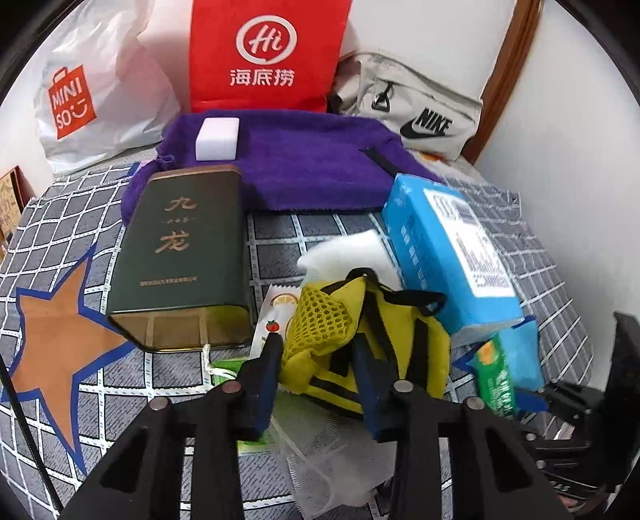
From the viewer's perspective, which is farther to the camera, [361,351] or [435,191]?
[435,191]

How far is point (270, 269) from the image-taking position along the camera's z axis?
0.19 meters

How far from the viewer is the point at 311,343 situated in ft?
0.33

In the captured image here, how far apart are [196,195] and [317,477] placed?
193 mm

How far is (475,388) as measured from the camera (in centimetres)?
16.2

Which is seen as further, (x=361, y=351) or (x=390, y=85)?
(x=390, y=85)

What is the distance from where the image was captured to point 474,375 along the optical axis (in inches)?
6.66

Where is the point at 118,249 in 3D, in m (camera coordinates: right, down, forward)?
(-0.173, -0.026, 0.163)

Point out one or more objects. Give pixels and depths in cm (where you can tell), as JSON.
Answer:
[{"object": "purple towel", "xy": [304, 168], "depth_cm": 28.1}, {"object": "white block", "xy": [218, 138], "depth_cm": 24.0}, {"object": "dark green tin", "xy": [180, 256], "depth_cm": 11.1}, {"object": "red bag", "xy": [264, 52]}, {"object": "white Miniso bag", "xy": [92, 96]}]

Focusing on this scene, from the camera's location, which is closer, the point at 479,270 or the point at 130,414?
the point at 130,414

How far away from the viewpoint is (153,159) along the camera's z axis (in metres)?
0.25

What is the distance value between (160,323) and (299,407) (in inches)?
3.76

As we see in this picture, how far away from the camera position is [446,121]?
1.193ft

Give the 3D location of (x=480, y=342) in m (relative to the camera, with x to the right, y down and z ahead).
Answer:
(0.156, 0.061, 0.191)

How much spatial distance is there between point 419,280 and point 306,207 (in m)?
0.12

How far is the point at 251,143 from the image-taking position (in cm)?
29.7

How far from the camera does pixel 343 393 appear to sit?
101 mm
